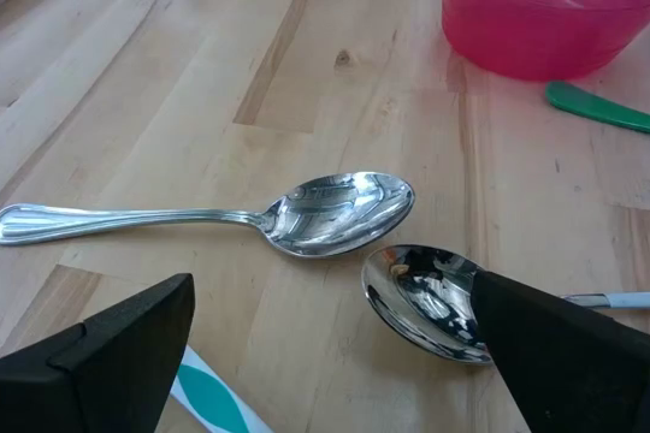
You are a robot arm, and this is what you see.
Teleop check — nudging the hand 2 inches forward, would it still be short of the green handle? Reply YES or NO.

YES

Give the sideways, vertical and forward/back distances from the fingertips to the polished steel spoon @ column 344, row 208.

Right by 0.3 inches, up by 0.3 inches, forward by 1.9 inches

Estimate the vertical offset, in the gripper frame, from the end-effector axis to the pink bowl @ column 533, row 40.

Up by 2.9 inches

